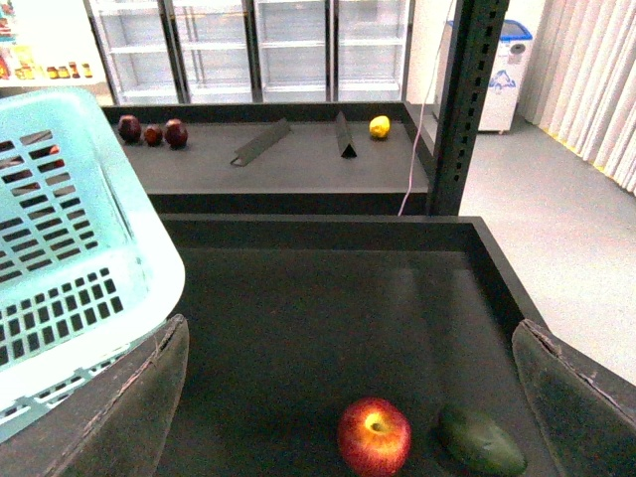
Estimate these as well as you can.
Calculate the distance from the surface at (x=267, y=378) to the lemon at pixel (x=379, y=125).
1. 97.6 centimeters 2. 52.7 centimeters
1
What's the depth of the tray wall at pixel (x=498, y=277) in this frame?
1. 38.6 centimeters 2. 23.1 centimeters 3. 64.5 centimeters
3
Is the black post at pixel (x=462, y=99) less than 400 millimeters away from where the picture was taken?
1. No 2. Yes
1
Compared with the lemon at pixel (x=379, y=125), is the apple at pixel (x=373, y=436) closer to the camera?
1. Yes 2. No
1
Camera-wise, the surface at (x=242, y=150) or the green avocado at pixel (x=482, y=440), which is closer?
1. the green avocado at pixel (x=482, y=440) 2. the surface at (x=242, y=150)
1
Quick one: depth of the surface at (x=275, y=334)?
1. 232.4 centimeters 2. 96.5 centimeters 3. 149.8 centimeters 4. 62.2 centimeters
4
